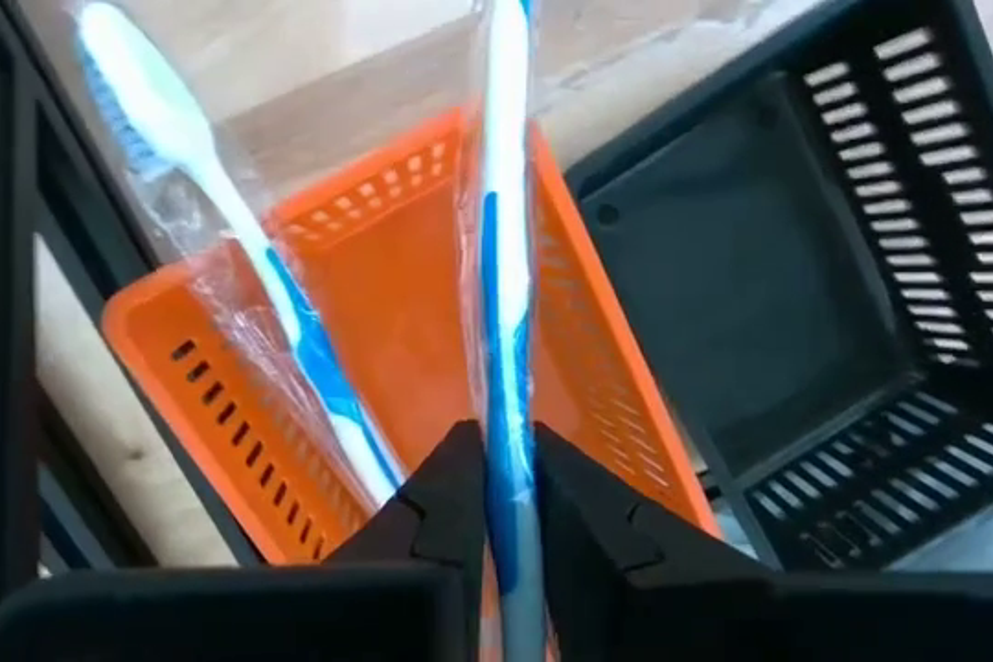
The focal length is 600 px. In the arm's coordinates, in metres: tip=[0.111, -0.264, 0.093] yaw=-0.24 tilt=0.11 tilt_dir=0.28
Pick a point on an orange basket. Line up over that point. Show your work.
Orange basket: at (383, 295)
Going straight down, the gripper lands at: (443, 301)
Error right in the picture: about -0.021 m
Error up in the picture: about 0.003 m
Picture right, in the arm's axes = (cos(yaw), sin(yaw)) = (cos(-0.24), sin(-0.24)) = (0.971, -0.238)
Picture up, in the arm's axes = (-sin(yaw), cos(yaw)) = (0.238, 0.971)
Move = error right * picture right + error up * picture up = -0.021 * (0.971, -0.238) + 0.003 * (0.238, 0.971) = (-0.020, 0.008) m
Target = tip + move = (0.111, -0.264) + (-0.020, 0.008) = (0.091, -0.256) m
Length of the move = sqrt((-0.020)^2 + 0.008^2) = 0.022 m
Lined up before moving (within 0.02 m)? 0.022 >= 0.02, so no
